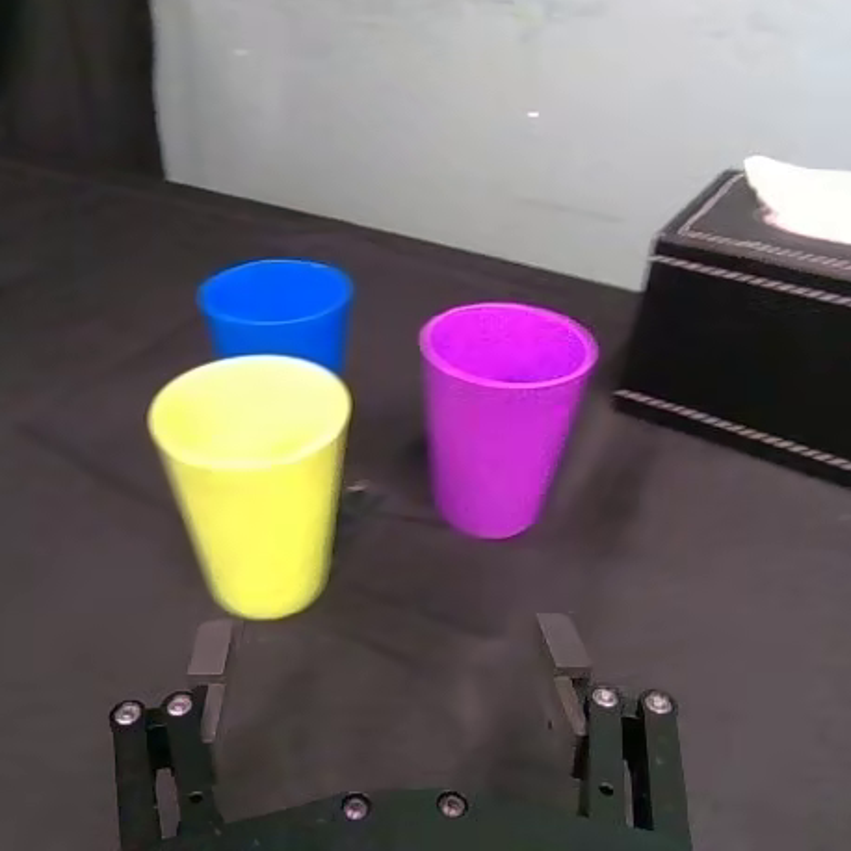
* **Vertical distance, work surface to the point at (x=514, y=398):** 77 millimetres
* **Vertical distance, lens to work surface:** 217 millimetres
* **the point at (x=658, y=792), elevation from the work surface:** 99 millimetres
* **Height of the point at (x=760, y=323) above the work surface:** 68 millimetres
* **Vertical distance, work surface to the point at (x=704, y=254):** 92 millimetres
